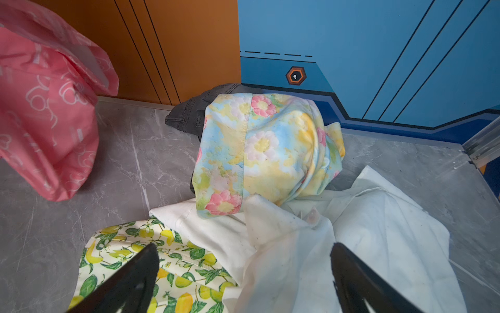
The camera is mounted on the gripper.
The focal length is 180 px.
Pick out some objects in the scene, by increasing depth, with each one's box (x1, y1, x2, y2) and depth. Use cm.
1. white cloth: [150, 166, 466, 313], 12.6 cm
2. lemon print cloth: [70, 217, 237, 313], 22.8 cm
3. lemon print cloth: [192, 94, 345, 218], 24.3 cm
4. dark gray cloth: [165, 83, 263, 139], 45.1 cm

